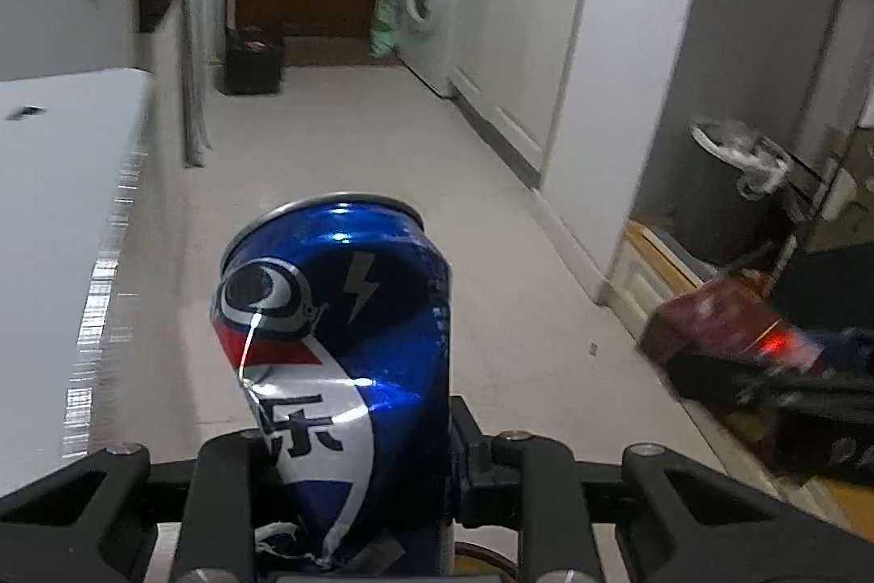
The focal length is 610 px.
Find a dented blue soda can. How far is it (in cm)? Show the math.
Position in the image: (331, 306)
Edges: (240, 384), (448, 384)
Span in pixels = 448 - 240 = 208 px
Actual span ≈ 3.7 cm
Depth = focal length × actual span / span in pixels = 610 × 3.7 / 208 = 10.9 cm
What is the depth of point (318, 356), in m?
0.10
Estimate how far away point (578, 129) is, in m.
1.57
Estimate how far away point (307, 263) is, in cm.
10.5
